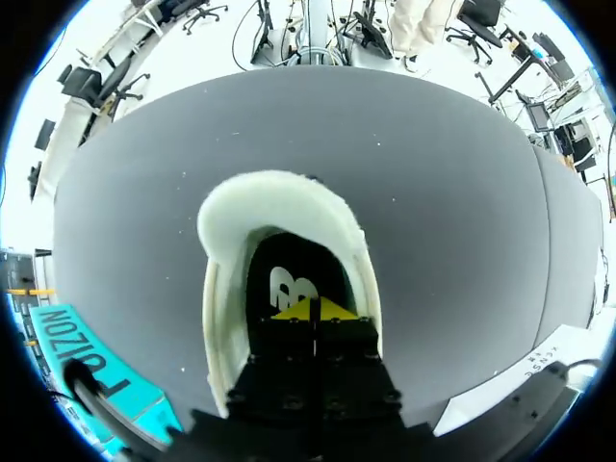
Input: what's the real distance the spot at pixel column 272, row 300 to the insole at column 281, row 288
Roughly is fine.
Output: 1 cm
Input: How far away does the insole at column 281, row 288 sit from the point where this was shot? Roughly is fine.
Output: 12 cm
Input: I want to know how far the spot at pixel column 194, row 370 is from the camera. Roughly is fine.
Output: 15 cm
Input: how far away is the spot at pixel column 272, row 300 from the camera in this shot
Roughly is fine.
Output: 12 cm
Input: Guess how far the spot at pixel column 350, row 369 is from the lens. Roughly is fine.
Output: 6 cm
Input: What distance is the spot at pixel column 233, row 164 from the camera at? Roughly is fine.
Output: 17 cm
